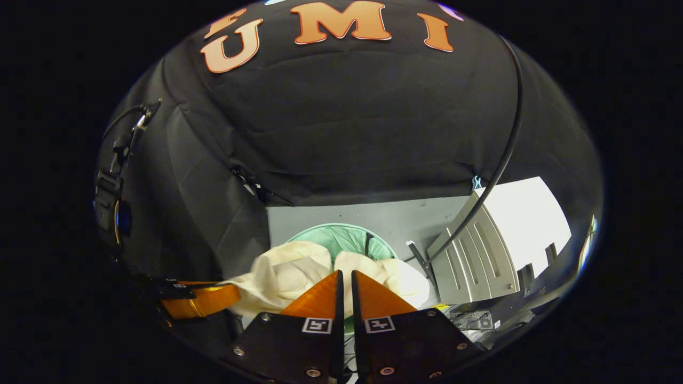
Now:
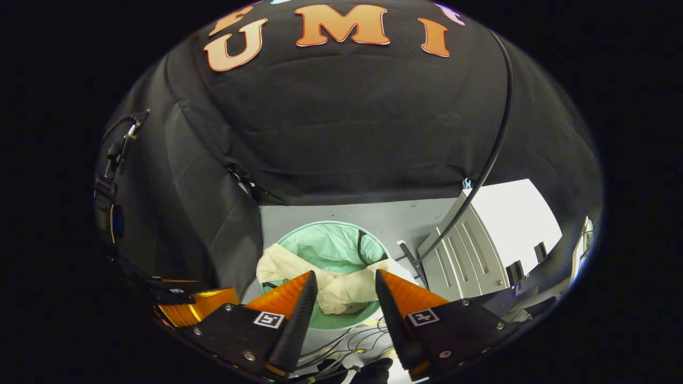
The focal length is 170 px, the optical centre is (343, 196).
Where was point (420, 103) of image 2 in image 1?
[426, 99]
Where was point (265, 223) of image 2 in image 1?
[272, 225]
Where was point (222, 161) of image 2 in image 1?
[227, 163]
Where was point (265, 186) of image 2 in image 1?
[271, 187]
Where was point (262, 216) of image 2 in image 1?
[269, 218]
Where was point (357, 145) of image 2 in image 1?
[364, 143]
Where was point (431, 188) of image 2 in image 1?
[441, 187]
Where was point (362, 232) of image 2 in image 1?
[369, 235]
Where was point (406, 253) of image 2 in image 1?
[416, 253]
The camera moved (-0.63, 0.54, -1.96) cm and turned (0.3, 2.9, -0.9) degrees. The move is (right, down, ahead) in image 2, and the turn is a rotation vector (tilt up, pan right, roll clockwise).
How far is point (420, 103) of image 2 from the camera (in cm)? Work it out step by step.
In image 1: (426, 99)
Lens distortion: too large to triangulate
Estimated depth ≈ 57.7 cm
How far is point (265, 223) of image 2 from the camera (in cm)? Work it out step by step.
In image 1: (272, 225)
Lens distortion: too large to triangulate
Estimated depth ≈ 97.2 cm
